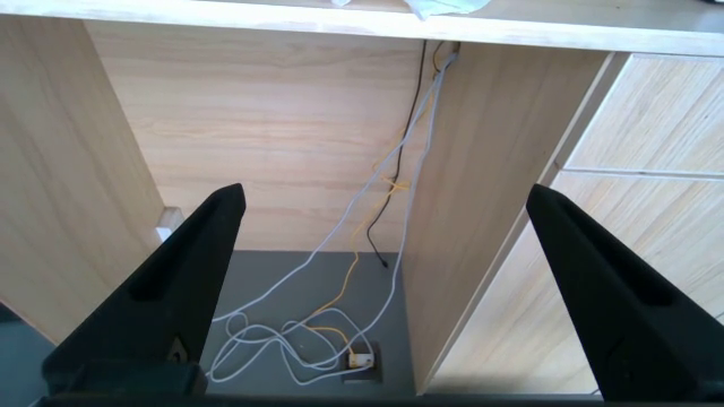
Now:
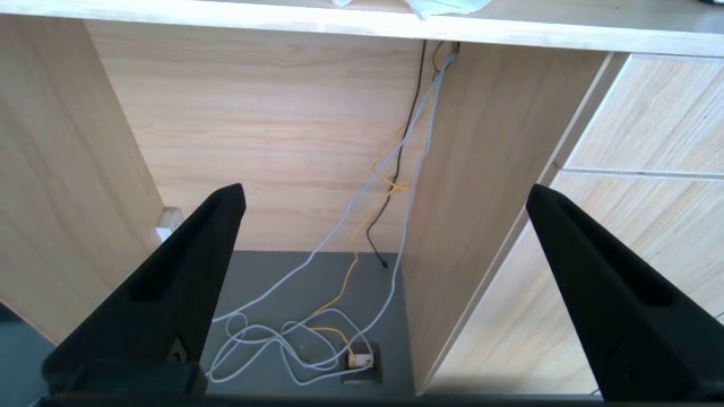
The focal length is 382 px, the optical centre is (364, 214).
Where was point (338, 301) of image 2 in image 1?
[339, 301]
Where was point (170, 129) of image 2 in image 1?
[170, 129]
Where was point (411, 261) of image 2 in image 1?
[411, 261]
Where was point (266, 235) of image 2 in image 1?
[266, 235]
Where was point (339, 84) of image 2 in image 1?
[340, 83]
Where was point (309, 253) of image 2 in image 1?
[309, 253]
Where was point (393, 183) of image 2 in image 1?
[393, 183]
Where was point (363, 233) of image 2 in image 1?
[364, 233]
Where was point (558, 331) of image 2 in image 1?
[558, 331]
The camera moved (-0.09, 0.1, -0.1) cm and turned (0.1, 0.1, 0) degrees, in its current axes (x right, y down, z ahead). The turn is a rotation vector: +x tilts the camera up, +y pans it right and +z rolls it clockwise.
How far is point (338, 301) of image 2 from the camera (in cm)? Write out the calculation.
In image 1: (339, 301)
Lens distortion: small
Without the rotation = (339, 301) rotated by (-0.1, -0.1, 0) degrees = (338, 302)
Shift in y = 302 - 301 = 1 px, too small to triangulate
Depth by eye ≈ 117.0 cm
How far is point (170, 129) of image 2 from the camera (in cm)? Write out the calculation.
In image 1: (170, 129)
Lens distortion: small
Without the rotation = (170, 129) rotated by (-0.1, -0.1, 0) degrees = (169, 130)
Shift in x = 169 - 170 = -1 px, too small to triangulate
Depth by eye ≈ 92.6 cm
